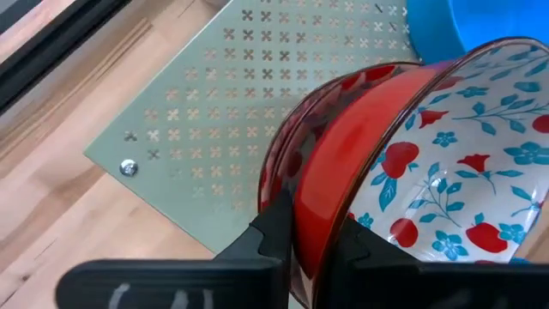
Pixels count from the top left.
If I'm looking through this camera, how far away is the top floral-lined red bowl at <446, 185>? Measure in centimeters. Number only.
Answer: 14.9
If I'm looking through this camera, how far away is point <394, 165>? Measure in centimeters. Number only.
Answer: 14.0
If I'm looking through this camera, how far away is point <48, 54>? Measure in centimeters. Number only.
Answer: 23.8
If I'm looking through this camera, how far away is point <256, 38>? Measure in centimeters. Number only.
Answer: 16.6
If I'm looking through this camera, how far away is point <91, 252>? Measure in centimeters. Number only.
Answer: 27.2
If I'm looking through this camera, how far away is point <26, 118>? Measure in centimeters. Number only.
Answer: 24.8
